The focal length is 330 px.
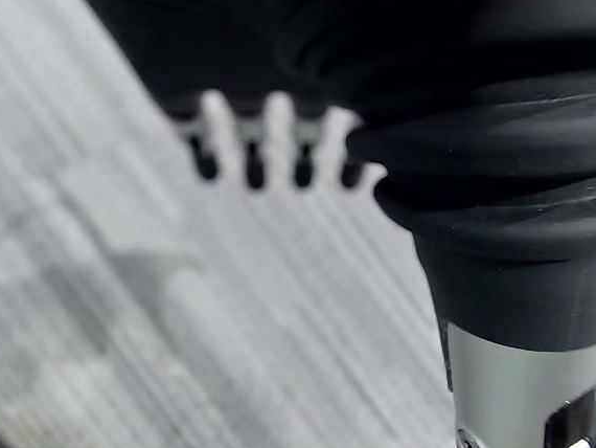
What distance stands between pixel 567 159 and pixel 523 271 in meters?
0.025

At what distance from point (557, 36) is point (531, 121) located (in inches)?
0.54

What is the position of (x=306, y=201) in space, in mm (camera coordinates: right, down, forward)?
(11, -28, 421)

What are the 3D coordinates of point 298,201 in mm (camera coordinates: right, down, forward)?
(1, -28, 416)

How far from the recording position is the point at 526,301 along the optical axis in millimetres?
77

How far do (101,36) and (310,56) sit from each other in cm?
43.0

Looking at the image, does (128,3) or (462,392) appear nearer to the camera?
(128,3)

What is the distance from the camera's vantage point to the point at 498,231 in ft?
0.230

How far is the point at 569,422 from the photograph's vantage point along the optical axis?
0.287ft

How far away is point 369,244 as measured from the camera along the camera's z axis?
436 millimetres

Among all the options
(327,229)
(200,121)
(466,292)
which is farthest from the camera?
(327,229)

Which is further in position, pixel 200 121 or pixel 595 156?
pixel 200 121

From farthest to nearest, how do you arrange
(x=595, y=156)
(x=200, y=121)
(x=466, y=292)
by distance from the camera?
(x=200, y=121)
(x=466, y=292)
(x=595, y=156)

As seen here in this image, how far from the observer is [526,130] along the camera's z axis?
0.063m

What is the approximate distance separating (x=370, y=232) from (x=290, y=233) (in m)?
0.117

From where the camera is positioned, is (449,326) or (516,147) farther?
(449,326)

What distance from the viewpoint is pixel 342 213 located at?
0.436m

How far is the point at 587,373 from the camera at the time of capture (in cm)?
8.4

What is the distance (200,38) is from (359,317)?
1.197ft

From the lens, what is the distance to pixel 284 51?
3.09 inches

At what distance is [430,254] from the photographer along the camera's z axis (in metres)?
0.087

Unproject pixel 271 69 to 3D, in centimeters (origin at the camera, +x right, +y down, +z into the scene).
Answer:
(-0.7, -4.2, 9.2)
